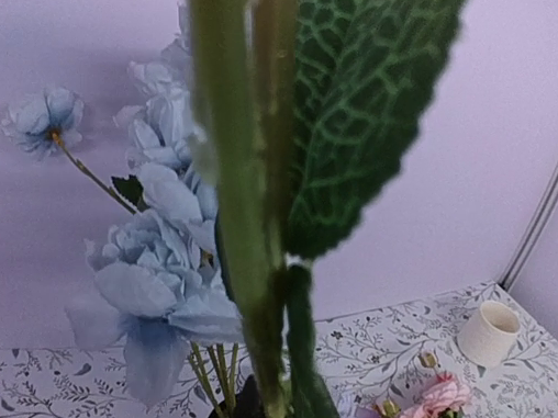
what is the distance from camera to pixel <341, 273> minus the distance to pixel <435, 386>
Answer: 13.4 centimetres
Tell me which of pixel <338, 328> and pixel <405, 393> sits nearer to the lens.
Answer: pixel <405, 393>
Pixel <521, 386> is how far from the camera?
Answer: 52.0 centimetres
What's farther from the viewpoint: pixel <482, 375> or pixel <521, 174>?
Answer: pixel <521, 174>
